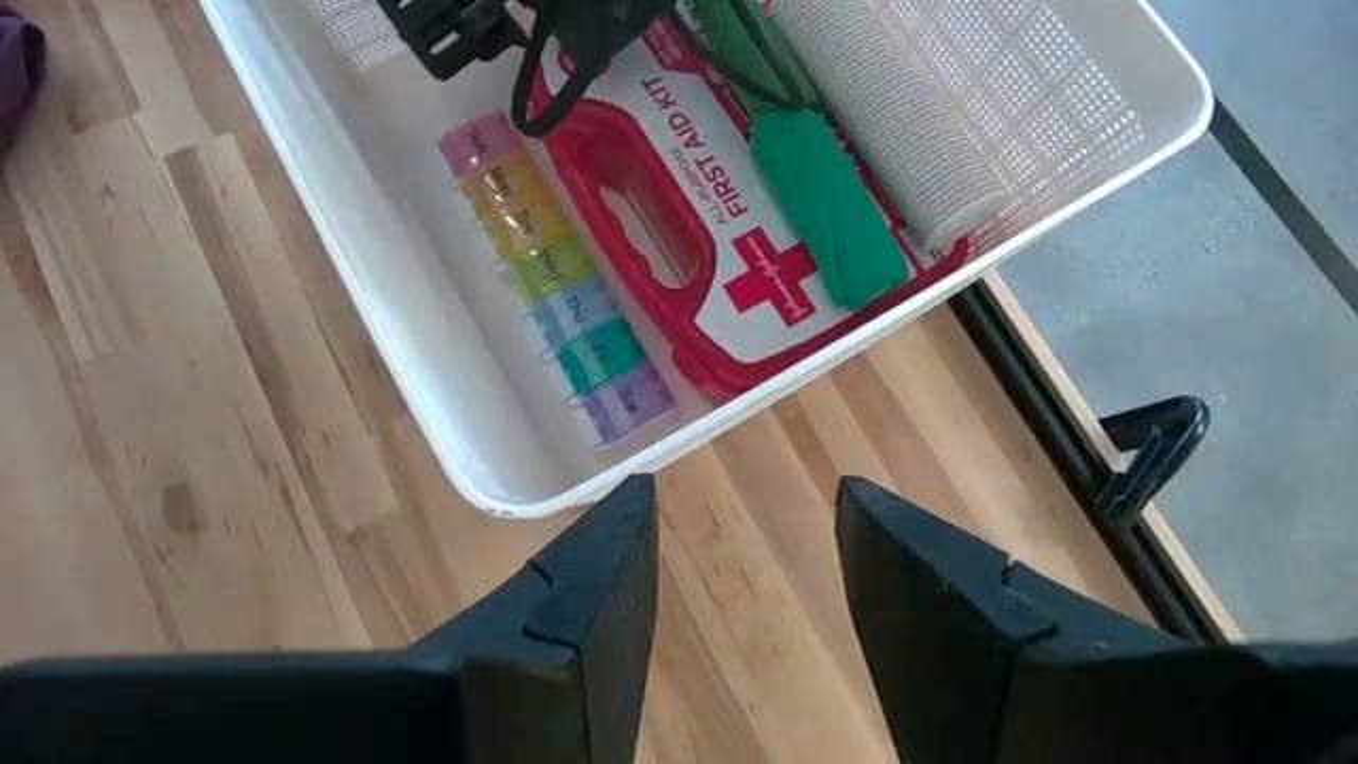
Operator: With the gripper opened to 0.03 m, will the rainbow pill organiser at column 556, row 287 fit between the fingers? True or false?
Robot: False.
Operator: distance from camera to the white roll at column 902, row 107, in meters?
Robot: Approx. 0.355 m.
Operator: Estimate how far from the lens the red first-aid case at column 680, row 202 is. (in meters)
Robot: Approx. 0.377 m.
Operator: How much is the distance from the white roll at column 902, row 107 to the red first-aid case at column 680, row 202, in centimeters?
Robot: Approx. 12.5 cm.
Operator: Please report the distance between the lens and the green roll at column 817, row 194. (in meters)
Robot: Approx. 0.359 m.
